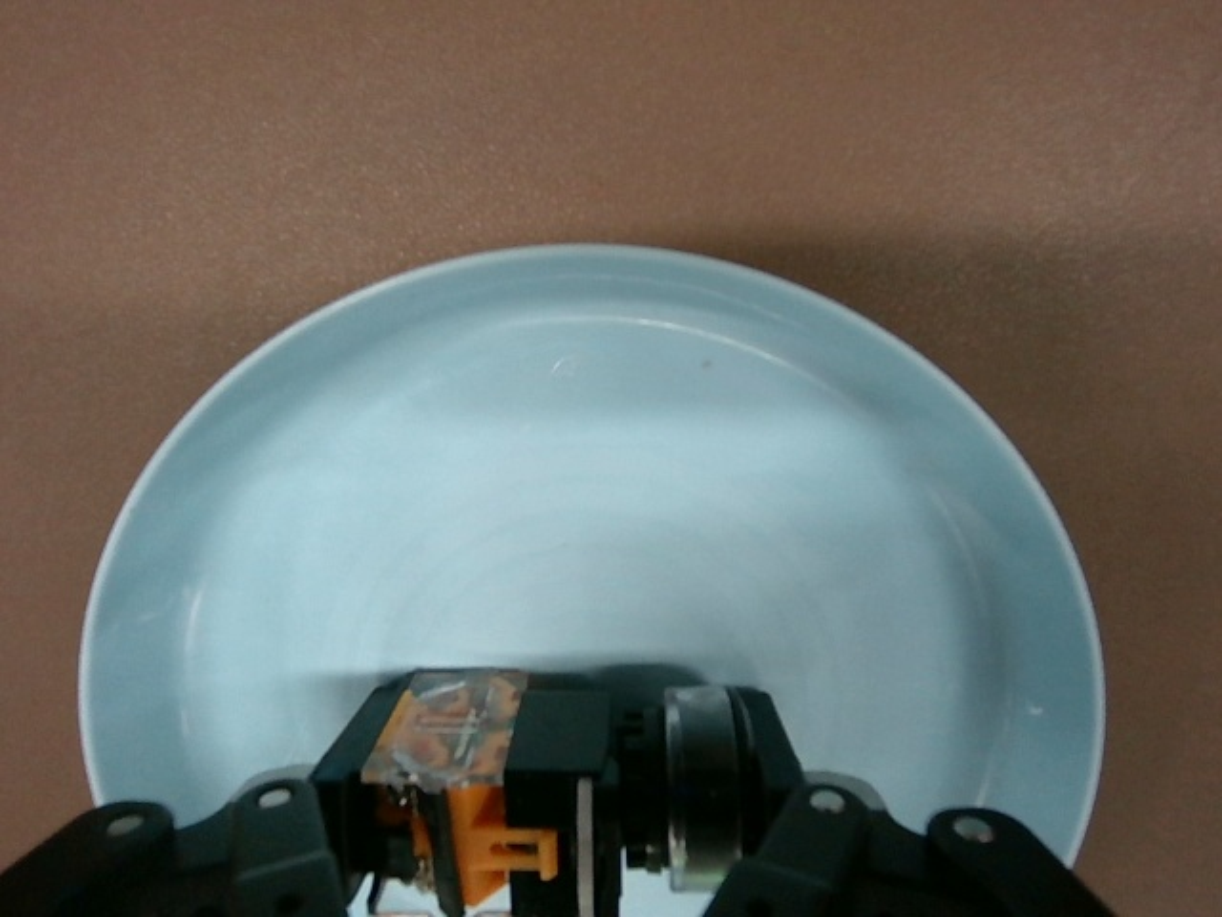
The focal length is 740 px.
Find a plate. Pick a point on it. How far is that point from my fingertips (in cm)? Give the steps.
Where the fingertips would meet: pixel (570, 746), depth ~ 16.4 cm
Plate: pixel (554, 457), depth ~ 13.7 cm
Forward = object depth - fingertip depth = 13.7 - 16.4 = -2.7 cm
Right of the fingertips ~ -0.1 cm
Down from the fingertips ~ -6.4 cm
Total distance = sqrt(forward**2 + right**2 + down**2) = sqrt((-2.7)**2 + (-0.1)**2 + (-6.4)**2) = 6.9 cm
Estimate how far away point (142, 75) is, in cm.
12.7
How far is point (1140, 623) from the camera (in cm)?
14.9
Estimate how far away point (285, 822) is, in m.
0.105
